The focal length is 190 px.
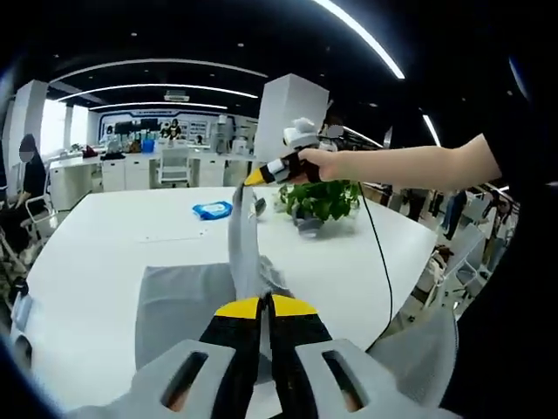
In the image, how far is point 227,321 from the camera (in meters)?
0.08

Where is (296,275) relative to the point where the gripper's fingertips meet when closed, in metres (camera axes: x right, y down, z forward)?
(0.073, 0.131, 0.384)

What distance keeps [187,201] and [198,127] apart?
217.38 inches

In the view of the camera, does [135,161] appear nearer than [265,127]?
Yes

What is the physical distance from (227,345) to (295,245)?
0.62 meters

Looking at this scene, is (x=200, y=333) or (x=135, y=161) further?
(x=135, y=161)

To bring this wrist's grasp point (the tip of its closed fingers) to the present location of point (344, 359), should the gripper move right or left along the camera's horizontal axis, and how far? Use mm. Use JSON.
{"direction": "right", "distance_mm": 30}

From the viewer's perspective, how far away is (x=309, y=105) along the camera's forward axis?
3.17m

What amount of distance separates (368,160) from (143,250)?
2.056 ft

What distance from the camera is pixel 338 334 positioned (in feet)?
1.05

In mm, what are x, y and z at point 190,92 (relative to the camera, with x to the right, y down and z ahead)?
(-2643, -3850, 4615)

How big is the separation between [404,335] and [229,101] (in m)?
6.43

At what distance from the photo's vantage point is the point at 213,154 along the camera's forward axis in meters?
2.91

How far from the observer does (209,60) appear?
2576mm

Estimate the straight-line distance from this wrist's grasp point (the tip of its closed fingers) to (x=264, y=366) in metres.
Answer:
0.25

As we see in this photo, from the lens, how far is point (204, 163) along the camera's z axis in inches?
104.08

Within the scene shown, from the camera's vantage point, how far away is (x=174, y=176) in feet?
7.97

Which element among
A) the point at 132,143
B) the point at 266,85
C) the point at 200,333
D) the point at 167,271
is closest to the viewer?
the point at 200,333

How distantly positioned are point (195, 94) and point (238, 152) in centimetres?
330.9

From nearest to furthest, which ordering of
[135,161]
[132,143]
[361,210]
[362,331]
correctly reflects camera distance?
[362,331], [361,210], [135,161], [132,143]

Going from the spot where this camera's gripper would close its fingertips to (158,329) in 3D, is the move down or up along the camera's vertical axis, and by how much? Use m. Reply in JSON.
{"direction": "down", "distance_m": 0.177}

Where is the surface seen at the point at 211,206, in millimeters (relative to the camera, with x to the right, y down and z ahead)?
(-277, -27, 807)

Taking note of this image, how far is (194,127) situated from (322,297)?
6227mm

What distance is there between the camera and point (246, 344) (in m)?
0.07

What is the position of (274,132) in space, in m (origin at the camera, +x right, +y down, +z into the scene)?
(0.034, -1.532, 3.306)

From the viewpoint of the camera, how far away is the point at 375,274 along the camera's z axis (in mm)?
547

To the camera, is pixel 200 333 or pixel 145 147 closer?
pixel 200 333
